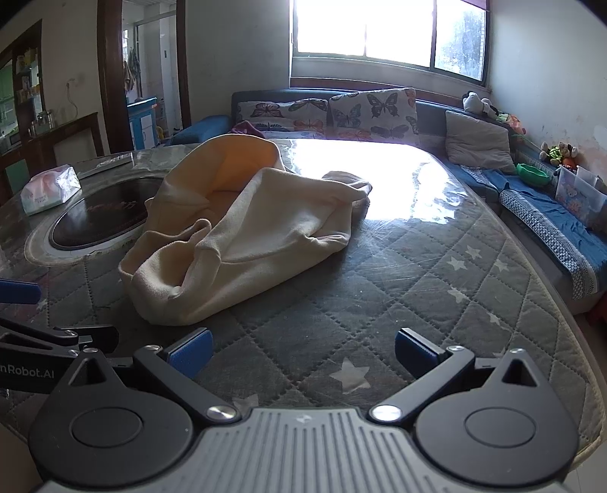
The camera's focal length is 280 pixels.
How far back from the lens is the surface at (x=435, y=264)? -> Maybe 26.0 cm.
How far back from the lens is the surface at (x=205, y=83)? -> Maybe 167.6 cm.
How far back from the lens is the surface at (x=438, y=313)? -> Maybe 20.9 cm.
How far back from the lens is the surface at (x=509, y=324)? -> Maybe 19.6 cm.
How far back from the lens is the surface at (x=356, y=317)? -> Maybe 20.7 cm.
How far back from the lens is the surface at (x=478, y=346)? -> Maybe 18.0 cm.
